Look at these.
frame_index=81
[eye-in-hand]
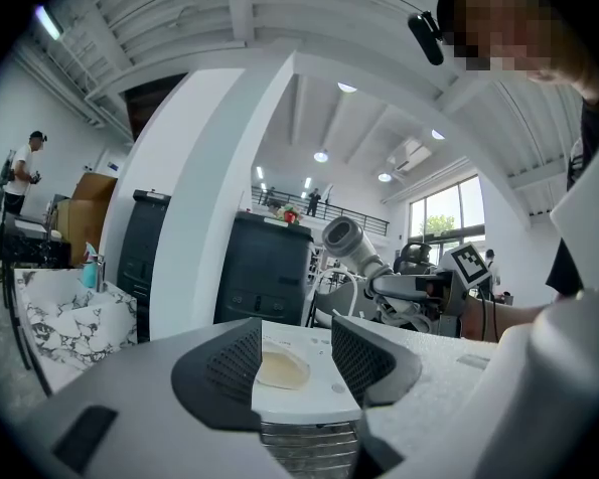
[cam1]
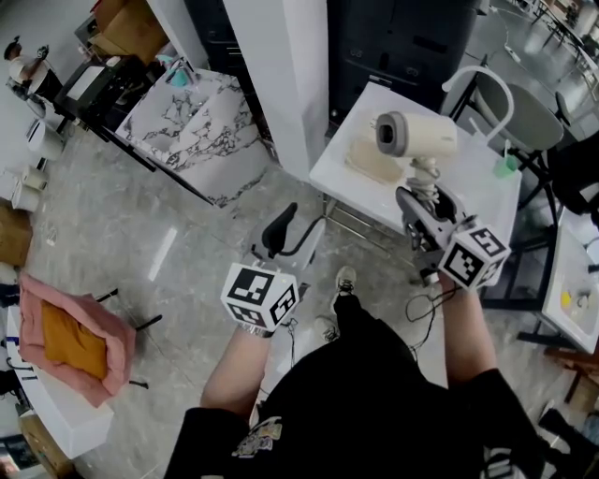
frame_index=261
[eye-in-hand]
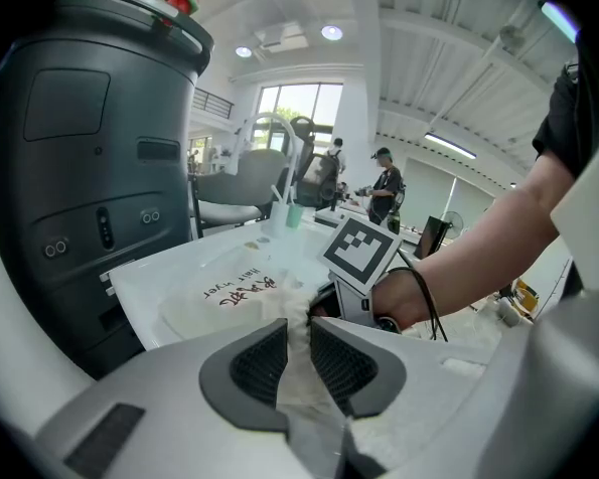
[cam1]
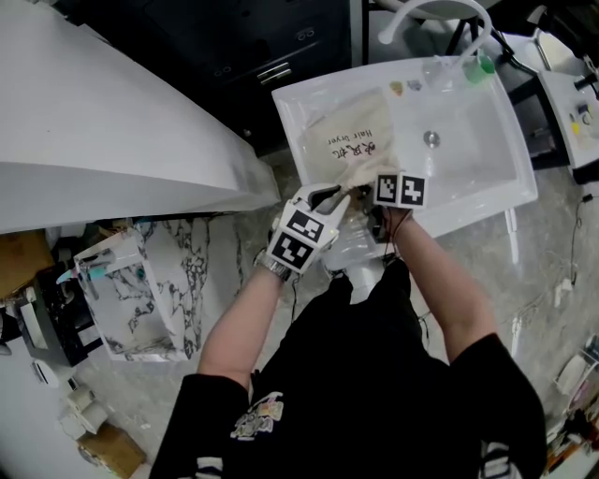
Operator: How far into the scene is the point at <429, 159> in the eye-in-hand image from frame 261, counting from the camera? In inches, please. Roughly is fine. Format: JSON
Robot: {"result_in": 131}
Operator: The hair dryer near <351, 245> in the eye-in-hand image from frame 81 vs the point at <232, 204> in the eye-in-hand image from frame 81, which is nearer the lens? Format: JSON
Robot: {"result": "hair dryer near <351, 245> in the eye-in-hand image from frame 81"}
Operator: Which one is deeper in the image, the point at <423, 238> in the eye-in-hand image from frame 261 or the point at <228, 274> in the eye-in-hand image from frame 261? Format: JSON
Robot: {"result": "point at <423, 238> in the eye-in-hand image from frame 261"}
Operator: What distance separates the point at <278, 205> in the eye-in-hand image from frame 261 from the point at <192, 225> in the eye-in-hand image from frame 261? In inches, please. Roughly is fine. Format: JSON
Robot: {"result_in": 20}
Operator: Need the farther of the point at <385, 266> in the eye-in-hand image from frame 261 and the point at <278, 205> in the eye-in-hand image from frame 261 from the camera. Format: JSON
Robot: {"result": "point at <278, 205> in the eye-in-hand image from frame 261"}
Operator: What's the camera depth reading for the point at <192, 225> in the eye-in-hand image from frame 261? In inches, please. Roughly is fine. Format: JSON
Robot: {"result_in": 26}
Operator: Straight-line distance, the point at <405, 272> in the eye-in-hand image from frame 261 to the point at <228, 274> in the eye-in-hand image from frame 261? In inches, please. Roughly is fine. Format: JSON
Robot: {"result_in": 10}
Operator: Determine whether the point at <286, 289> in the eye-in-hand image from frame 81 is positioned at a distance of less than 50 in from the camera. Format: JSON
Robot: {"result": true}
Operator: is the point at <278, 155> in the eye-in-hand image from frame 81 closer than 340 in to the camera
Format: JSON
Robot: {"result": true}
